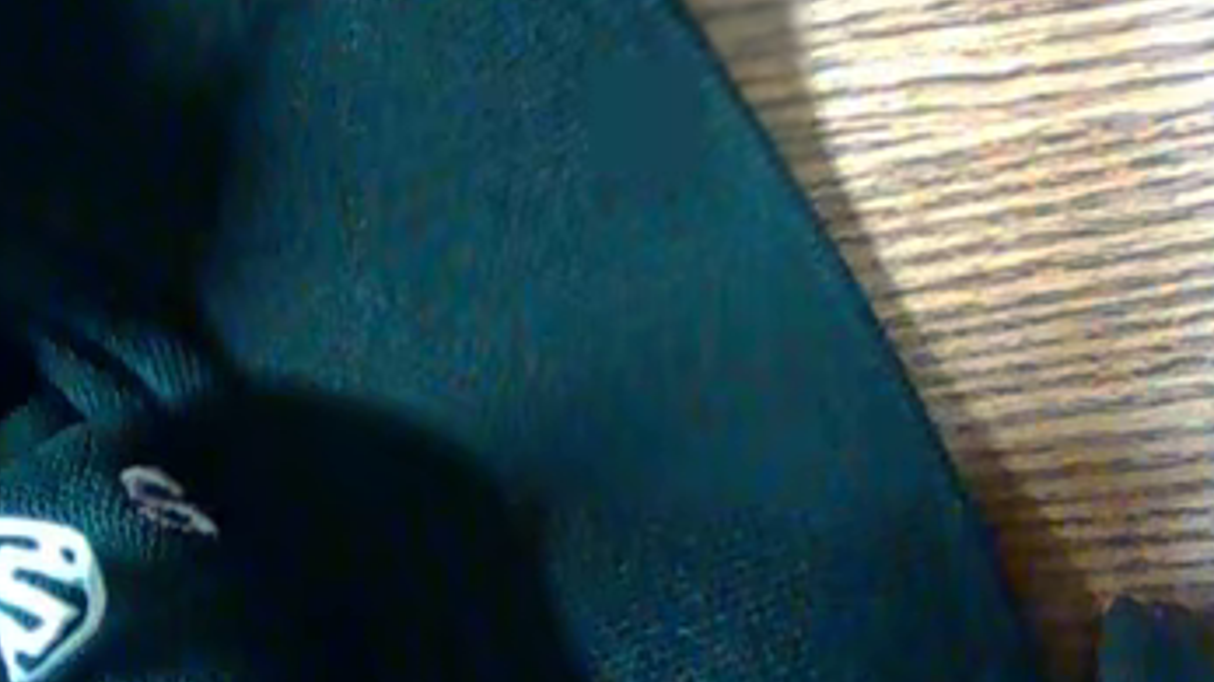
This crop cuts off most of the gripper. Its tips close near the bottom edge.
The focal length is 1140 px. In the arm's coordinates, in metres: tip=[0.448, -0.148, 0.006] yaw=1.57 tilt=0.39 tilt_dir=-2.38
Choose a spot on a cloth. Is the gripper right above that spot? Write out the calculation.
Cloth: at (278, 243)
Spot straight below the gripper: (601, 606)
Offset right in the picture: about -0.031 m
Offset up in the picture: about 0.033 m
Picture right, in the arm's axes = (cos(yaw), sin(yaw)) = (cos(1.57), sin(1.57)) = (0.001, 1.000)
Picture up, in the arm's axes = (-sin(yaw), cos(yaw)) = (-1.000, 0.001)
Move = offset right * picture right + offset up * picture up = -0.031 * (0.001, 1.000) + 0.033 * (-1.000, 0.001) = (-0.033, -0.031) m
New position = tip + move = (0.448, -0.148) + (-0.033, -0.031) = (0.415, -0.179) m
Length of the move = sqrt((-0.033)^2 + (-0.031)^2) = 0.045 m
Lined up (within 0.02 m)? 0.045 >= 0.02, so no
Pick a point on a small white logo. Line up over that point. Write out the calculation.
Small white logo: at (22, 592)
Spot straight below the gripper: (601, 606)
Offset right in the picture: about -0.046 m
Offset up in the picture: about 0.004 m
Picture right, in the arm's axes = (cos(yaw), sin(yaw)) = (cos(1.57), sin(1.57)) = (0.001, 1.000)
Picture up, in the arm's axes = (-sin(yaw), cos(yaw)) = (-1.000, 0.001)
Move = offset right * picture right + offset up * picture up = -0.046 * (0.001, 1.000) + 0.004 * (-1.000, 0.001) = (-0.004, -0.046) m
New position = tip + move = (0.448, -0.148) + (-0.004, -0.046) = (0.444, -0.194) m
Length of the move = sqrt((-0.004)^2 + (-0.046)^2) = 0.046 m
Lined up already (within 0.02 m)? 0.046 >= 0.02, so no
